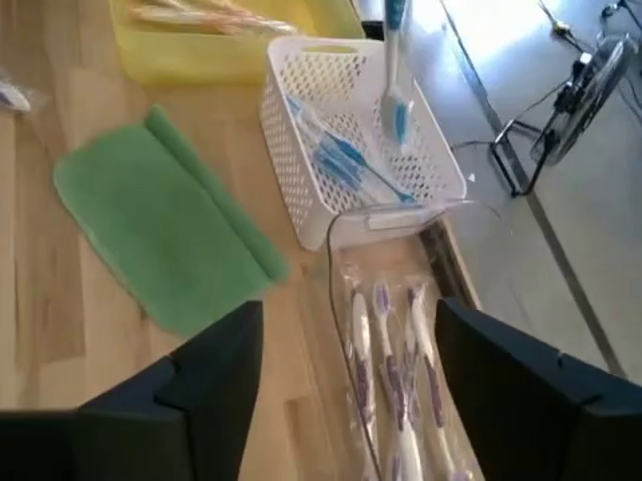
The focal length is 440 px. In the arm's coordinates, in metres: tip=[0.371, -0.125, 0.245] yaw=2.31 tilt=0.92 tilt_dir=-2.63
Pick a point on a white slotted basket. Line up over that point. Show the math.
White slotted basket: at (327, 71)
Spot straight below the gripper: (231, 430)
Offset right in the image ≈ 0.055 m
Offset up in the image ≈ 0.334 m
Image right, in the arm's axes = (cos(yaw), sin(yaw)) = (cos(2.31), sin(2.31)) = (-0.674, 0.739)
Image up, in the arm's axes = (-sin(yaw), cos(yaw)) = (-0.739, -0.674)
Move = offset right · image right + offset up · image up = 0.055 · (-0.674, 0.739) + 0.334 · (-0.739, -0.674) = (-0.284, -0.184) m
Goal = tip + move = (0.371, -0.125) + (-0.284, -0.184) = (0.087, -0.309) m
Length of the move = √((-0.284)² + (-0.184)²) = 0.338 m
Lined up already (within 0.02 m)? 0.338 ≥ 0.02, so no
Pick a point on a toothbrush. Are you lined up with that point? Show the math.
Toothbrush: at (6, 92)
Spot straight below the gripper: (231, 430)
Offset right in the image ≈ -0.219 m
Offset up in the image ≈ 0.250 m
Image right, in the arm's axes = (cos(yaw), sin(yaw)) = (cos(2.31), sin(2.31)) = (-0.674, 0.739)
Image up, in the arm's axes = (-sin(yaw), cos(yaw)) = (-0.739, -0.674)
Move = offset right · image right + offset up · image up = -0.219 · (-0.674, 0.739) + 0.250 · (-0.739, -0.674) = (-0.037, -0.330) m
Goal = tip + move = (0.371, -0.125) + (-0.037, -0.330) = (0.334, -0.455) m
Length of the move = √((-0.037)² + (-0.330)²) = 0.332 m
Lined up (within 0.02 m)? 0.332 ≥ 0.02, so no
